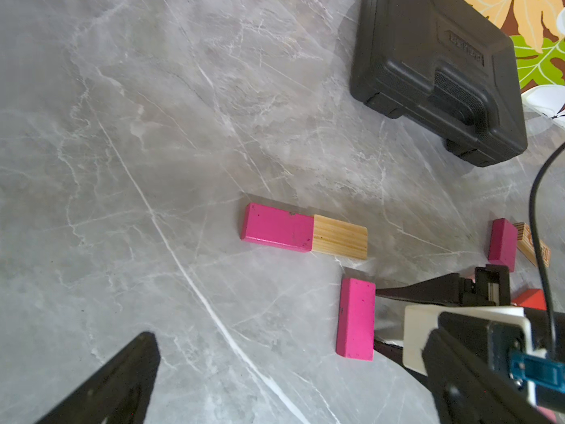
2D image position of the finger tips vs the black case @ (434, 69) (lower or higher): lower
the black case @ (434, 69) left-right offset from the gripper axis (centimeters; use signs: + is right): 15.5
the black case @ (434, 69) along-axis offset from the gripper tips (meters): 0.256
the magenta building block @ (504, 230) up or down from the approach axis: down
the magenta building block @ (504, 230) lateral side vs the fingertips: right
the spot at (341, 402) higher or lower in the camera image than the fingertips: lower
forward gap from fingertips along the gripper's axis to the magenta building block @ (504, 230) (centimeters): 23.5
